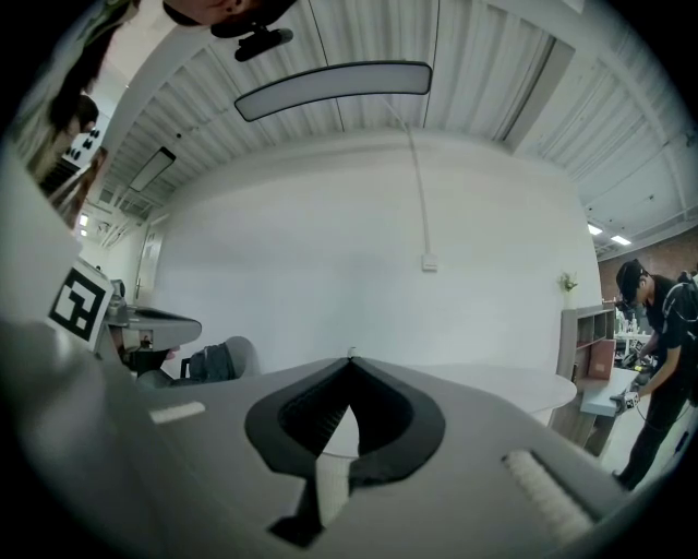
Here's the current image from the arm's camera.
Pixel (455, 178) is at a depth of 37.6 inches.
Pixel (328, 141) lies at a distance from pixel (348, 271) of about 46.9 inches.
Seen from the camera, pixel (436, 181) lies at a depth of 38.2 inches.
